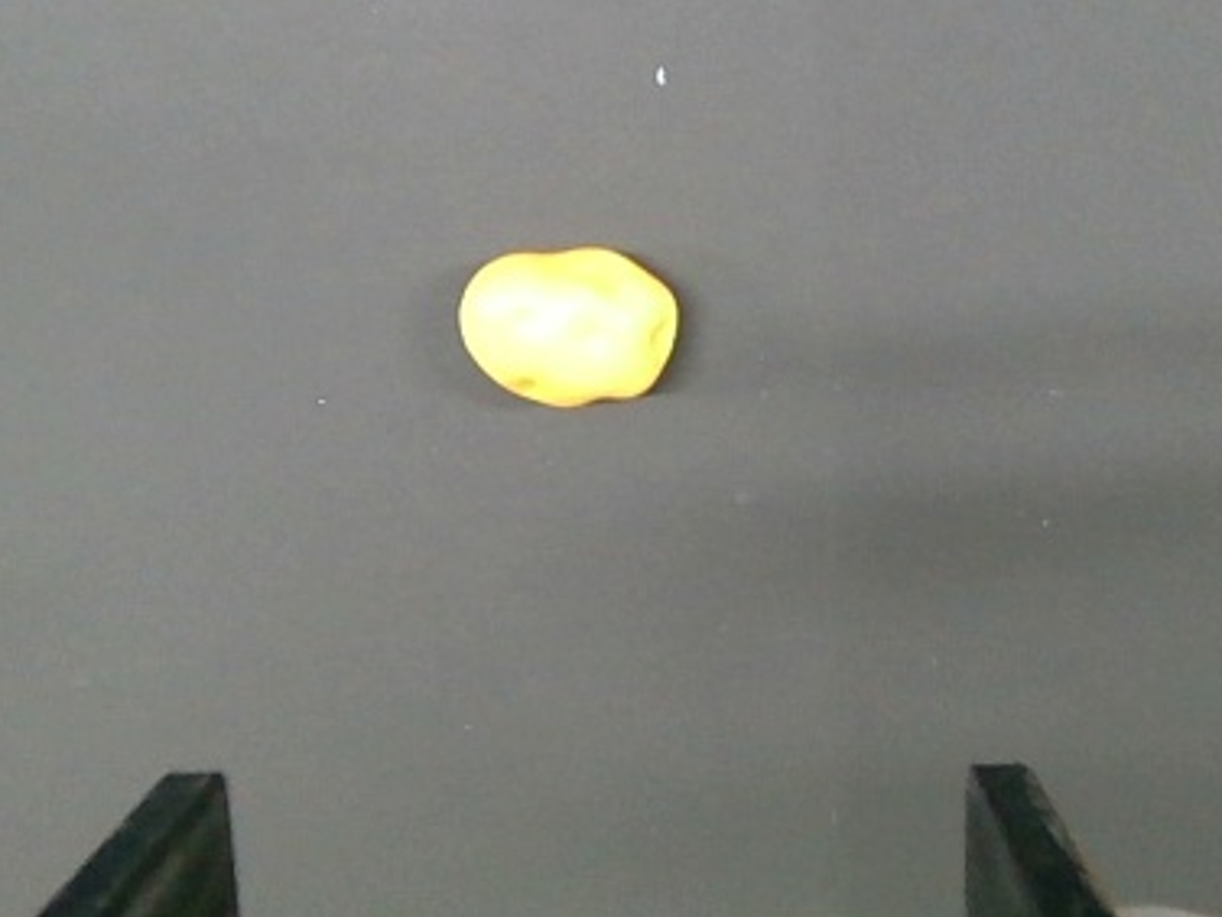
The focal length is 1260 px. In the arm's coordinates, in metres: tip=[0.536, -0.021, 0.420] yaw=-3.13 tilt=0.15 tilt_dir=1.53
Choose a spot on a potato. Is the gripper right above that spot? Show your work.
Potato: at (570, 323)
Where the gripper would land: (664, 306)
Gap right in the image ≈ -0.039 m
Gap up in the image ≈ -0.004 m
Image right, in the arm's axes = (cos(yaw), sin(yaw)) = (cos(-3.13), sin(-3.13)) = (-1.000, -0.012)
Image up, in the arm's axes = (-sin(yaw), cos(yaw)) = (0.012, -1.000)
Move = gap right · image right + gap up · image up = -0.039 · (-1.000, -0.012) + (-0.004) · (0.012, -1.000) = (0.039, 0.004) m
Goal = tip + move = (0.536, -0.021) + (0.039, 0.004) = (0.575, -0.017) m
Distance to move = √(0.039² + 0.004²) = 0.039 m
Lined up (within 0.02 m)? 0.039 ≥ 0.02, so no
